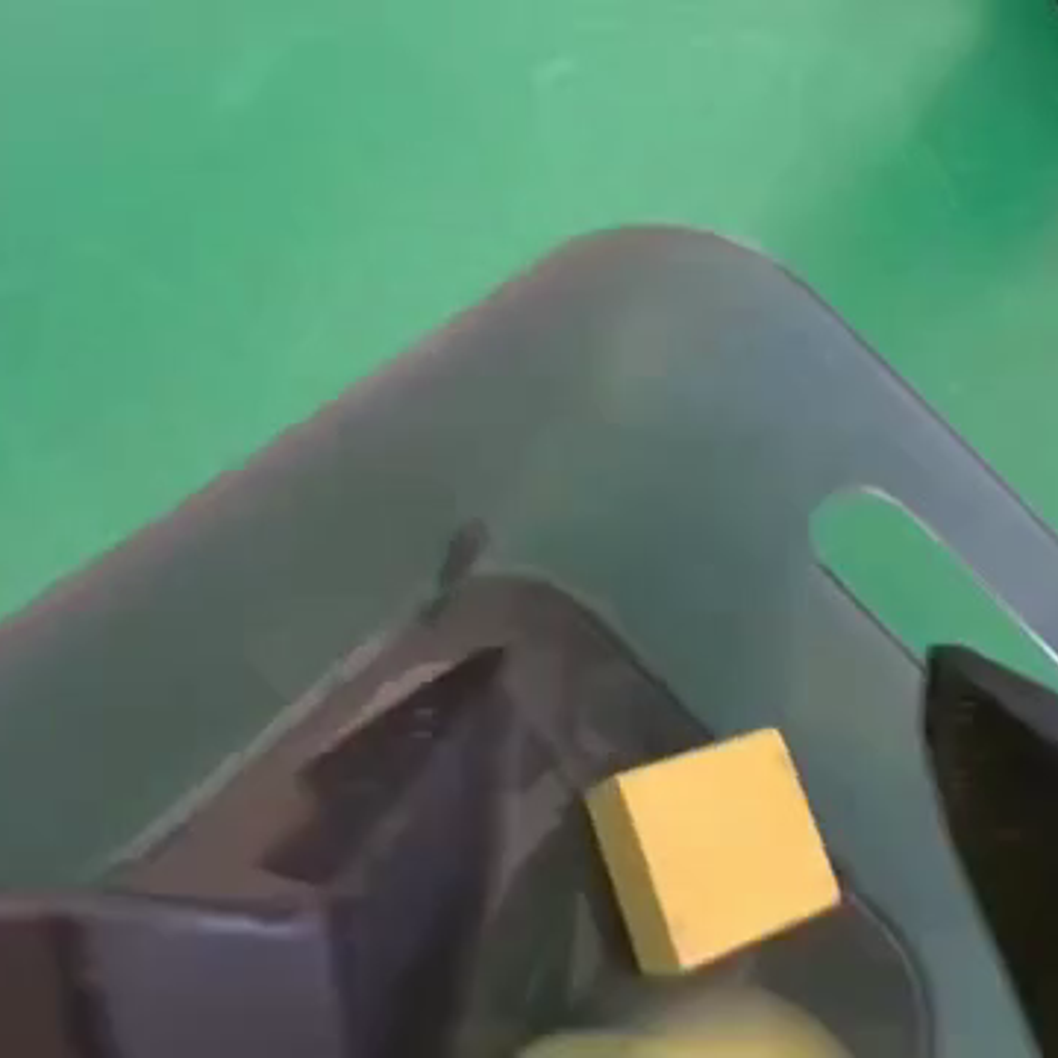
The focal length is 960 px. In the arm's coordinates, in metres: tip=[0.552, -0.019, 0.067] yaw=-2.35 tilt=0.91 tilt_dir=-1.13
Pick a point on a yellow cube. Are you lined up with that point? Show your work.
Yellow cube: pixel (709, 856)
Going straight down, the gripper lands at: (543, 811)
Offset right in the image ~ 0.016 m
Offset up in the image ~ -0.011 m
Image right, in the arm's axes = (cos(yaw), sin(yaw)) = (cos(-2.35), sin(-2.35)) = (-0.703, -0.711)
Image up, in the arm's axes = (-sin(yaw), cos(yaw)) = (0.711, -0.703)
Move = offset right * image right + offset up * image up = 0.016 * (-0.703, -0.711) + (-0.011) * (0.711, -0.703) = (-0.019, -0.004) m
Goal = tip + move = (0.552, -0.019) + (-0.019, -0.004) = (0.533, -0.023) m
Distance to move = sqrt((-0.019)**2 + (-0.004)**2) = 0.019 m
Lined up (within 0.02 m)? 0.019 < 0.02, so yes
